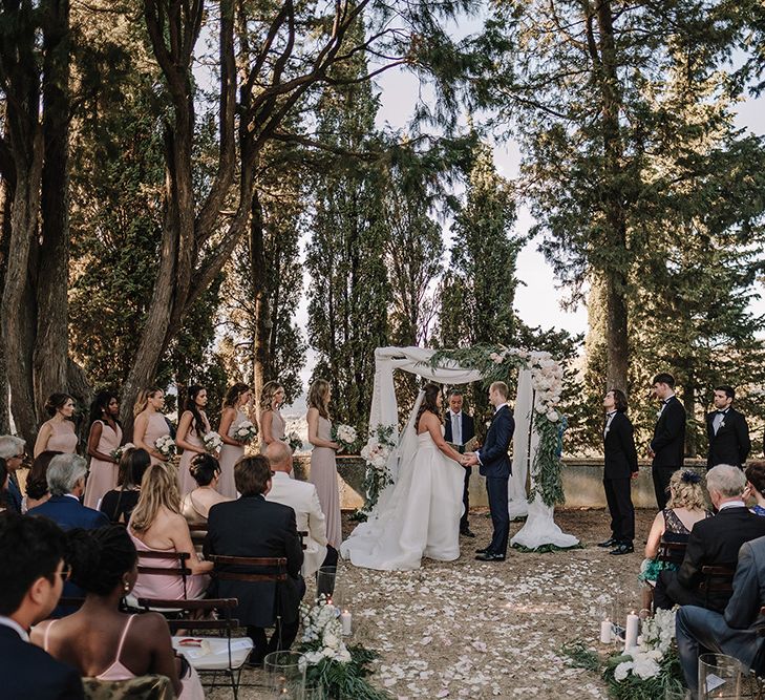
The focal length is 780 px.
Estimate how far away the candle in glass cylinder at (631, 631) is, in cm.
514.1
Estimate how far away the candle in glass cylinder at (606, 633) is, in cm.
564.5
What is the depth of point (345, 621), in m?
5.438
